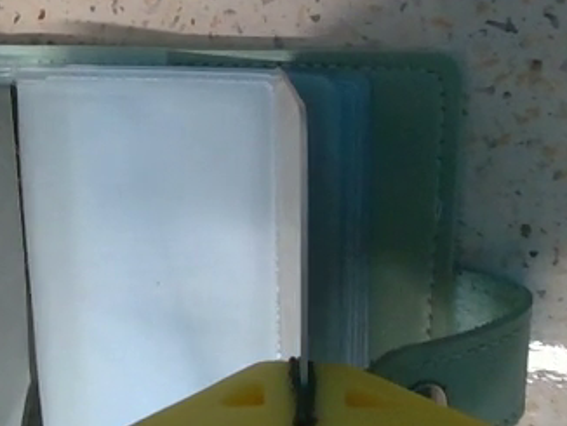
**What's the camera-distance offset of pixel [256, 139] beyond pixel [202, 409]? Use cm. Number only.**
4.9

**Give the depth of the pale pocket leaf at [157, 246] relative to the camera. Use cm. Number only.**
14.0

**I want to know how far pixel [68, 96] is from the camera. Use cm. Number only.**
13.8

**Compared with pixel [87, 388], is pixel [524, 86] farther from the camera? Yes or no?**
no

**Distance of pixel [223, 336] from the lens? Use cm. Number only.**
14.2

**Could you estimate how far pixel [35, 139] is from the camera? Use cm. Number only.**
14.4

